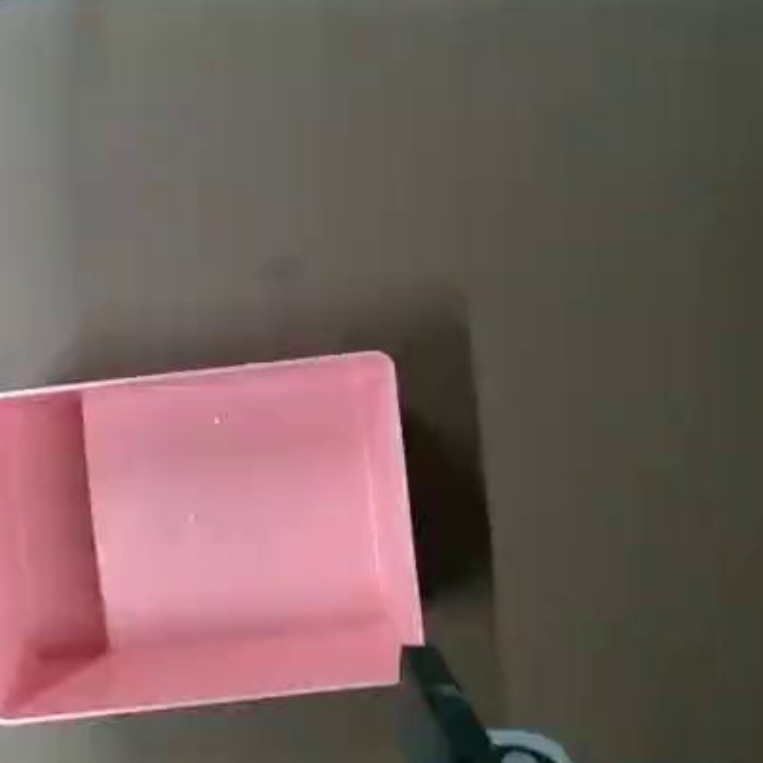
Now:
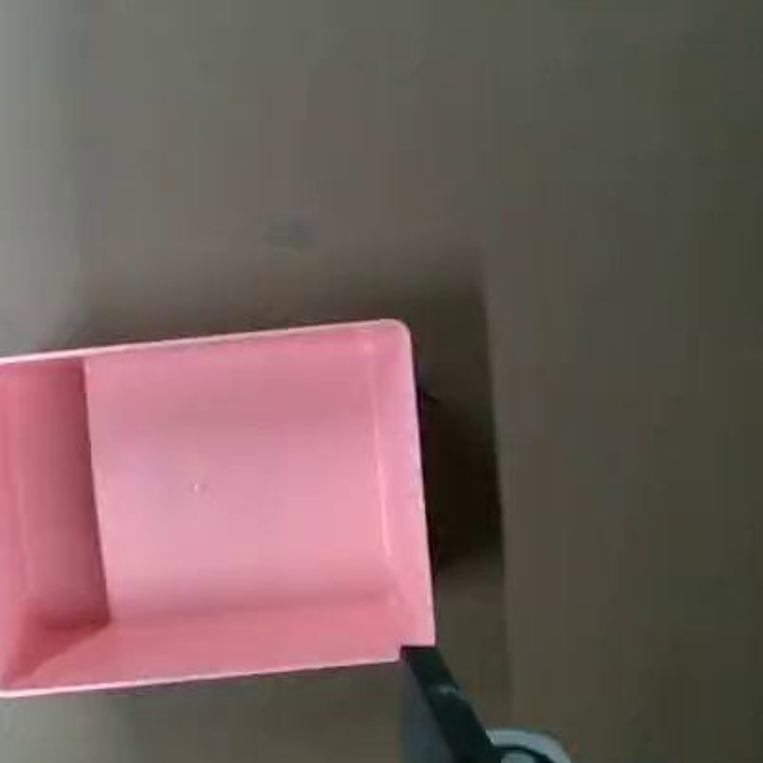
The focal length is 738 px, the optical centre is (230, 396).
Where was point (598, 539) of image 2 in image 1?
[584, 563]
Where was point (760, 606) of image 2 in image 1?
[744, 627]
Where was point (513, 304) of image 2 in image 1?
[495, 335]
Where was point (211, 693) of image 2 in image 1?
[208, 720]
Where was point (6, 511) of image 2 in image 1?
[6, 542]
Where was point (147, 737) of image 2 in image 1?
out of view
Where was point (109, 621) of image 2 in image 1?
[107, 650]
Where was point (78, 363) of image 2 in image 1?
[77, 397]
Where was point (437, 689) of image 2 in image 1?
on the gripper
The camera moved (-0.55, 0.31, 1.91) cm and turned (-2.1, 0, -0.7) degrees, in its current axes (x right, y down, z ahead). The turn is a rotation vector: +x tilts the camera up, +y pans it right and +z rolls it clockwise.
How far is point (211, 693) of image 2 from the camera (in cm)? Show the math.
In image 1: (208, 720)
Lens distortion: small
Without the rotation = (208, 720) rotated by (2.1, 0, 0.7) degrees = (205, 688)
Shift in x = 205 - 211 = -6 px, too small to triangulate
Estimated depth ≈ 61.4 cm
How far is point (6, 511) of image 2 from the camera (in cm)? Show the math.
In image 1: (6, 542)
Lens distortion: small
Without the rotation = (6, 542) rotated by (2.1, 0, 0.7) degrees = (6, 511)
Shift in x = 6 - 6 = 0 px, too small to triangulate
Estimated depth ≈ 56.8 cm
